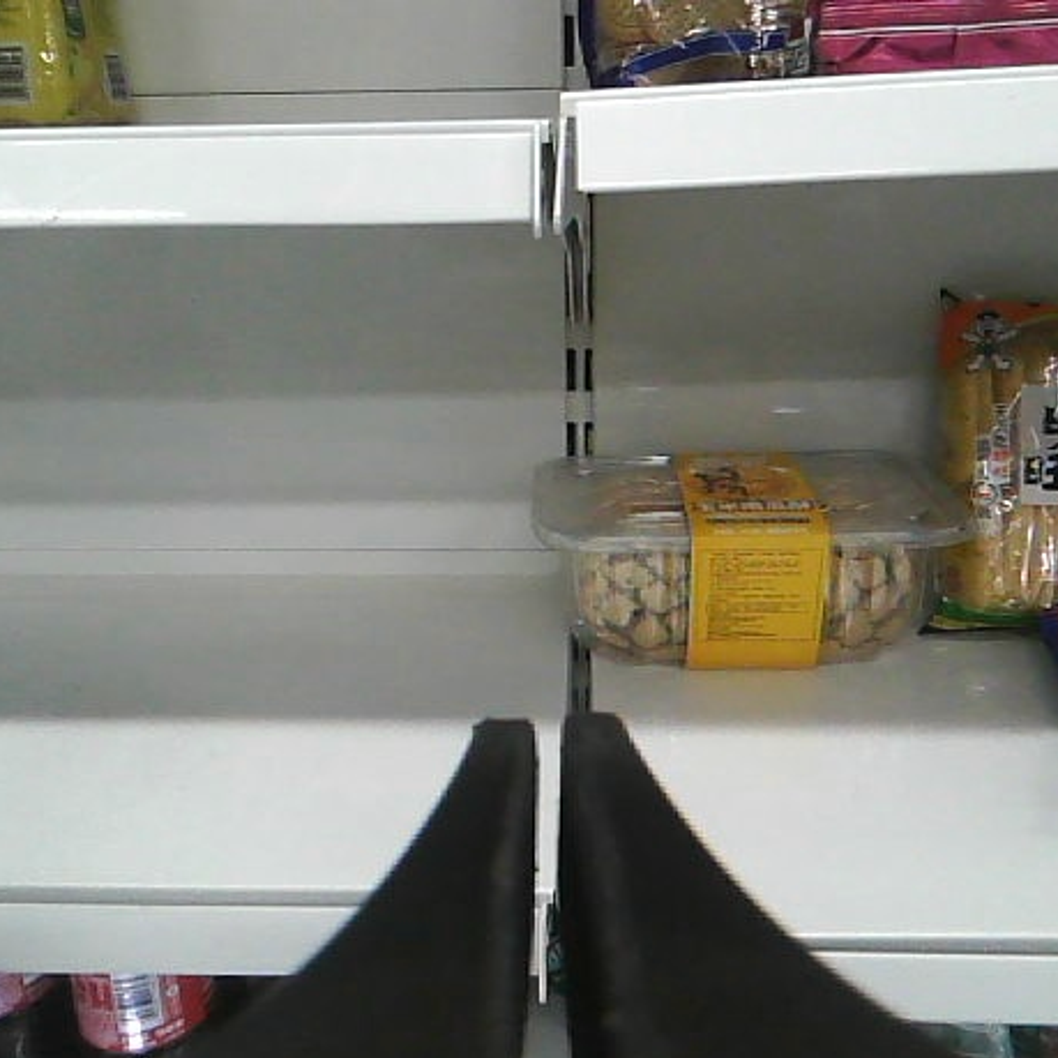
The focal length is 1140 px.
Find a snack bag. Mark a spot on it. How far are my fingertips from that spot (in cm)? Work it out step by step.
Where the fingertips would meet: at (538, 804), depth ≈ 12.0 cm
Snack bag: at (1040, 379), depth ≈ 67.0 cm
Ahead = object depth - fingertip depth = 67.0 - 12.0 = 55.0 cm
Right of the fingertips ≈ 29.3 cm
Down from the fingertips ≈ -11.3 cm
Straight-line distance = √(ahead² + right² + down²) = √(55.0² + 29.3² + (-11.3)²) = 63.3 cm
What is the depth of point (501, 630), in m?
0.71
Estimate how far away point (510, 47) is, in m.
0.69
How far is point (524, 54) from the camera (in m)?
0.69
